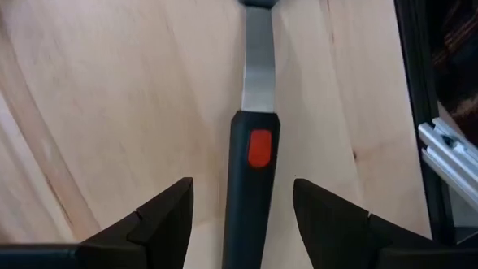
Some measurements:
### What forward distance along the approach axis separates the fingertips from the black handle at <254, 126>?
1.3 inches

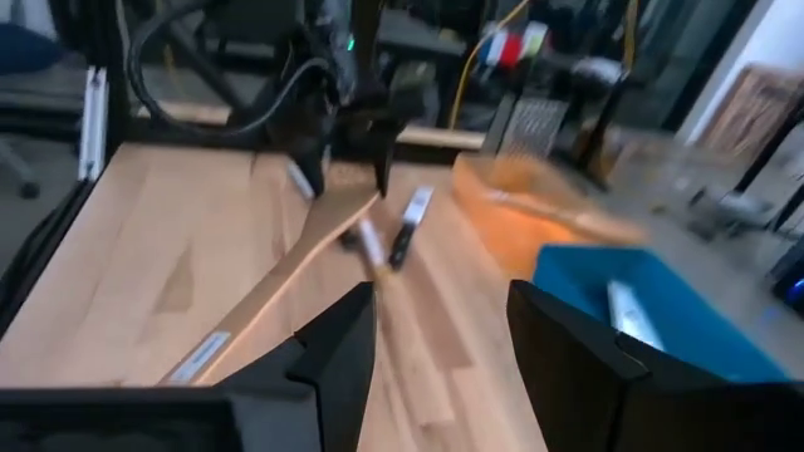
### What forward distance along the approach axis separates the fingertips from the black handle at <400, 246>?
15.6 inches

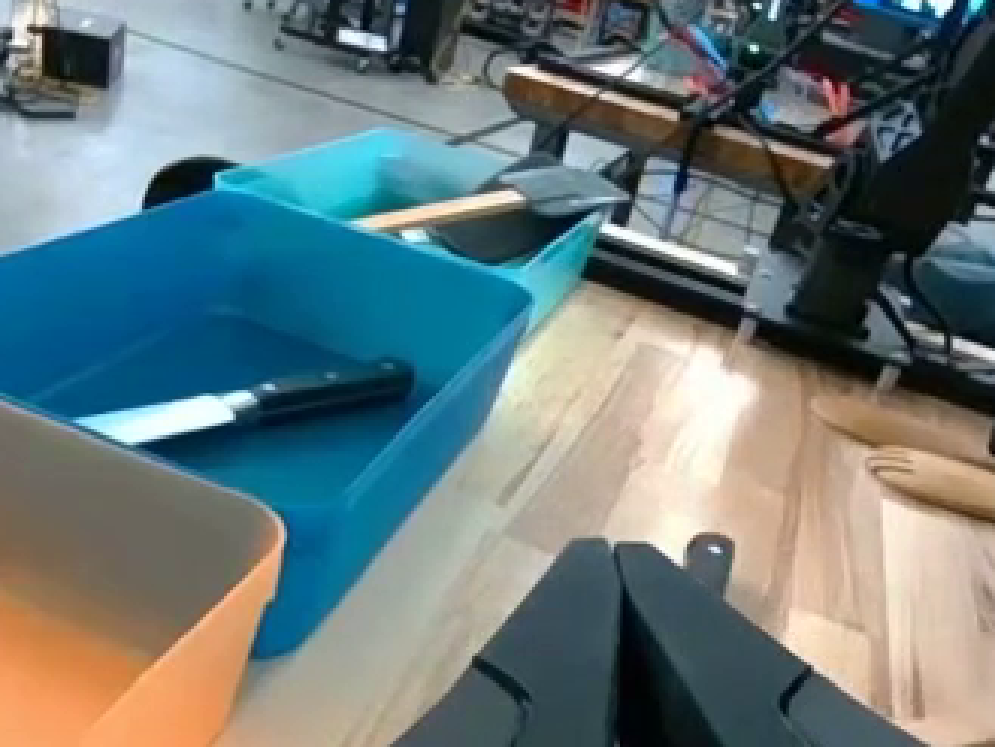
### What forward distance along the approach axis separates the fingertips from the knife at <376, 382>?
14.7 inches

